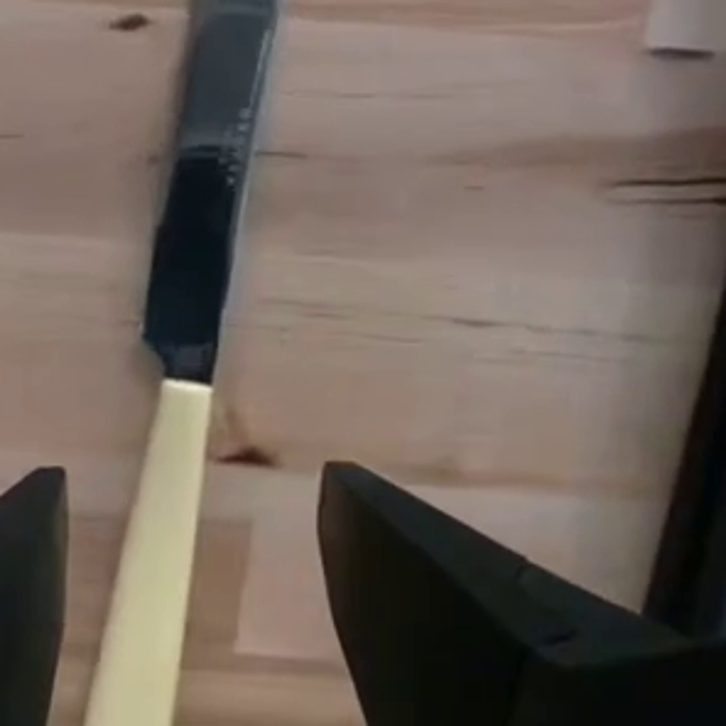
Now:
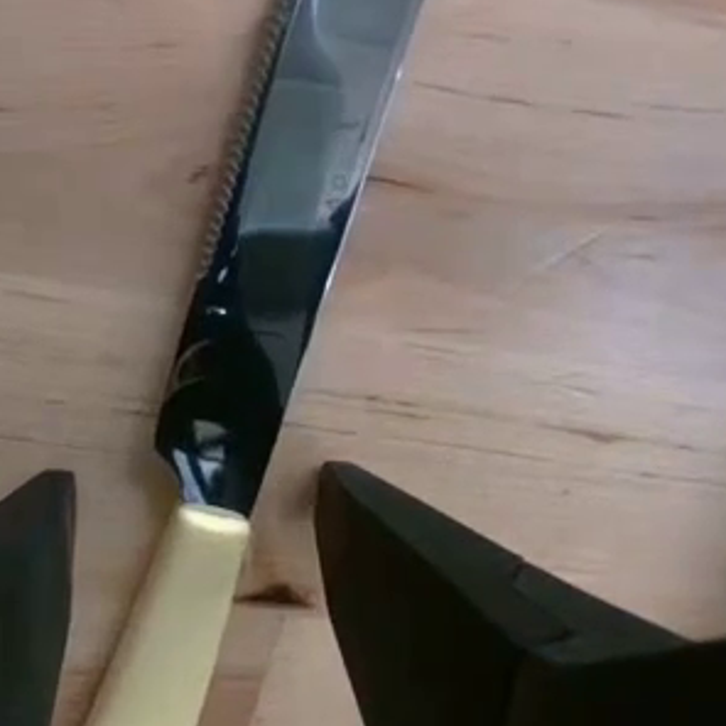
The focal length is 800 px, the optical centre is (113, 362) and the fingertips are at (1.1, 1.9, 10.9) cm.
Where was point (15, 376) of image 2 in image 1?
[50, 302]
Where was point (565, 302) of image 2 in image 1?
[424, 226]
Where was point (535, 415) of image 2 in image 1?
[422, 309]
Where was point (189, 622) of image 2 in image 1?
[173, 492]
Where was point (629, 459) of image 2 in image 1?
[502, 340]
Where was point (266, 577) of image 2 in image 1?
[238, 440]
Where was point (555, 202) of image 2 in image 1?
[399, 157]
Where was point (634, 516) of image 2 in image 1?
[517, 383]
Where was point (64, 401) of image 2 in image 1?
[81, 316]
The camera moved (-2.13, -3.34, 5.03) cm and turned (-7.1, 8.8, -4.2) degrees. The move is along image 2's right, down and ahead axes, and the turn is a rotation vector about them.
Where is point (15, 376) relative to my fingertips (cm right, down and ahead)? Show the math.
In image 1: (50, 302)
Lens distortion: small
Corrected for the turn = (50, 302) rotated by (7.1, -8.8, 4.2) degrees = (-70, 189)
Parallax in y = 189 − 376 = -187 px
Pixels from centre = 189 − 362 = -173 px
Depth = (focal length × move down − pixels from centre × move ahead) / parallax = (800 × (-3.34) − (-173) × 5.03) / (-187) = (-2672 − (-870.19)) / (-187) = -1801.81 / (-187) = 9.6 cm
Right of the camera = (x − centre x) × depth / focal length = (15 − 113) × 9.6 / 800 = -1.2 cm
Down from the camera = (y − centre y) × depth / focal length = (376 − 362) × 9.6 / 800 = 0.2 cm
Offset = (right, down, depth) − fingertips = (-1.2, 0.2, 9.6) − (1.1, 1.9, 10.9) = (-2.3, -1.7, -1.3) cm
Between the fingers? no
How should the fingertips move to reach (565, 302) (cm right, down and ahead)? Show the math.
In image 1: (424, 226)
Lens distortion: small
Corrected for the turn = (424, 226) rotated by (7.1, -8.8, 4.2) degrees = (308, 149)
Parallax in x = 308 − 565 = -257 px
Pixels from centre = 308 − 113 = 195 px
Depth = (focal length × move right − pixels from centre × move ahead) / parallax = (800 × (-2.13) − 195 × 5.03) / (-257) = (-1704 − 980.85) / (-257) = -2684.85 / (-257) = 10.4 cm
Right of the camera = (x − centre x) × depth / focal length = (565 − 113) × 10.4 / 800 = 5.9 cm
Down from the camera = (y − centre y) × depth / focal length = (302 − 362) × 10.4 / 800 = -0.8 cm
Offset = (right, down, depth) − fingertips = (5.9, -0.8, 10.4) − (1.1, 1.9, 10.9) = (4.8, -2.7, -0.5) cm
Between the fingers? no
